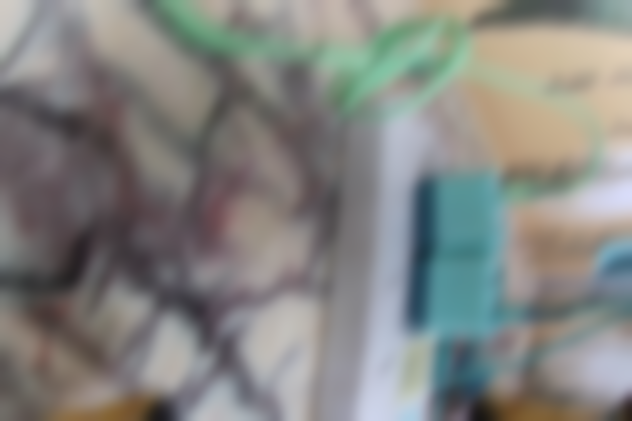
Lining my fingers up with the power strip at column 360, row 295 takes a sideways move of 2.5 centimeters to the right.
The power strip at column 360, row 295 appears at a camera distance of 16.5 centimeters.
